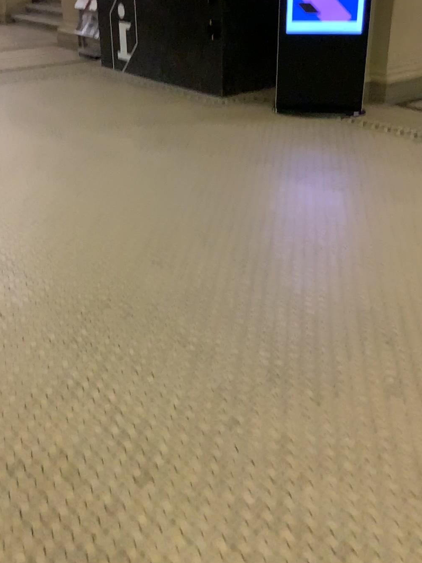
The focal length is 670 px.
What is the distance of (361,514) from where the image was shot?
186 centimetres

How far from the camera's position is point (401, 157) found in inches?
183

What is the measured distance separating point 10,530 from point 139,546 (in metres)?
0.35

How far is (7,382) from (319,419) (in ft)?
3.57

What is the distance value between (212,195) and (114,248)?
3.02 ft

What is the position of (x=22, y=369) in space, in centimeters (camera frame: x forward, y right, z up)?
(244, -69, -32)

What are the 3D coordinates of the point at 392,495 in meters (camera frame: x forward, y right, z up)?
(1.92, 0.50, -0.59)

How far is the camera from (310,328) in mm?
2688

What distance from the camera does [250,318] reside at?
9.05 feet

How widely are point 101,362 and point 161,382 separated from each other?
0.85 ft

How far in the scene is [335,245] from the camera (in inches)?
132

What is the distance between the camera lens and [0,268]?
316cm

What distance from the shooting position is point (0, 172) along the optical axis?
14.5 ft

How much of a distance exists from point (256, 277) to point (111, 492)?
1.40m

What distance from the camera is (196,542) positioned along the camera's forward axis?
5.79ft

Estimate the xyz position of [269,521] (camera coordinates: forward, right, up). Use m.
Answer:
(1.83, 0.15, -0.64)

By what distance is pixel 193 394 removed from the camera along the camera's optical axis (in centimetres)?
232
